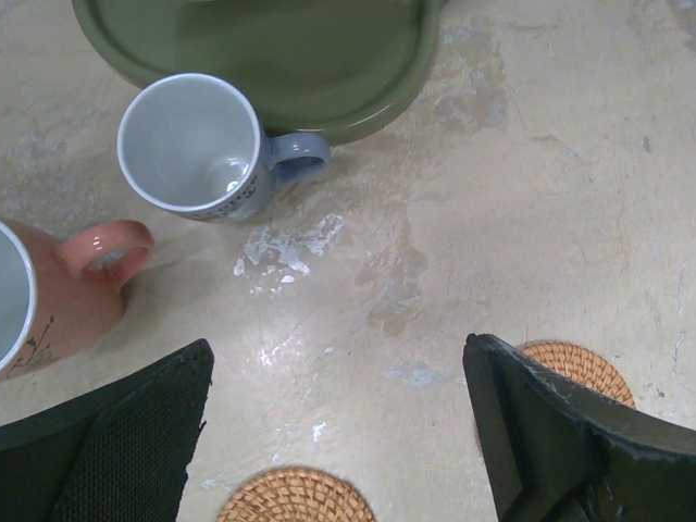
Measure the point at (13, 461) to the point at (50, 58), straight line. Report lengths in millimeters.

Straight line: 351 millimeters.

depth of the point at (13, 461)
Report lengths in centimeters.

Roughly 6 centimeters from the viewpoint.

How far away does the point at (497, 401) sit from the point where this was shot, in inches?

I'd estimate 5 inches.

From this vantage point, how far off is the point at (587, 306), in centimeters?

It's about 30 centimeters away.

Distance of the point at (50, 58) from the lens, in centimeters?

It's about 33 centimeters away.

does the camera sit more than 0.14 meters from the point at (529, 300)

yes

